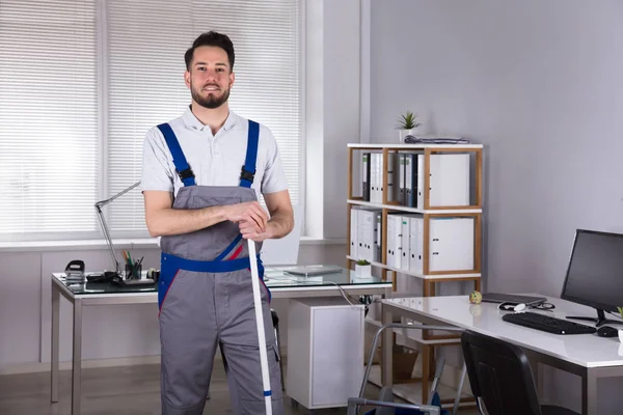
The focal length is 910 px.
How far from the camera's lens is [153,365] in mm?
6172

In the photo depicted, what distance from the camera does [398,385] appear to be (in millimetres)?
5500

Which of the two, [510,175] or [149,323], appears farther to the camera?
[149,323]

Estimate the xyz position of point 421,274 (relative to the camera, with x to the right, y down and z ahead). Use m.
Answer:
(0.61, 0.37, 5.02)

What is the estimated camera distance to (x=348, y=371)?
15.7 feet

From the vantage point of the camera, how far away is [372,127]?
6.64 m

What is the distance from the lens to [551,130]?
4520 mm

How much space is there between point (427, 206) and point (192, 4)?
2.68 metres

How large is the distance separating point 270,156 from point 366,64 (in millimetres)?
3922

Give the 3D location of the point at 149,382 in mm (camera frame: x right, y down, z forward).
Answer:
(-1024, 1103, 5707)

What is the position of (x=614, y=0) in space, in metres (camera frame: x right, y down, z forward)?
(1.36, -0.93, 4.07)

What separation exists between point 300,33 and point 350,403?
4142 mm

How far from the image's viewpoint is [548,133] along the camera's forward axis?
4.55m

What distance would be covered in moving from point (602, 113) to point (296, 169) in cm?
320

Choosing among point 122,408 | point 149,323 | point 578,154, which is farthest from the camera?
point 149,323

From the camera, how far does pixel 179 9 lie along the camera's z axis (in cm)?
657

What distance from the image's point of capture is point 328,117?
21.9 feet

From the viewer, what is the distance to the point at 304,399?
480 cm

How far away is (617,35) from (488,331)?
153cm

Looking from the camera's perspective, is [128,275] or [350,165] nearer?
[128,275]

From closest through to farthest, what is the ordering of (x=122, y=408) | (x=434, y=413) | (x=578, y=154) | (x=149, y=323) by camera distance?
(x=434, y=413) → (x=578, y=154) → (x=122, y=408) → (x=149, y=323)

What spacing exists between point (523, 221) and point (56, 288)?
2.54 m
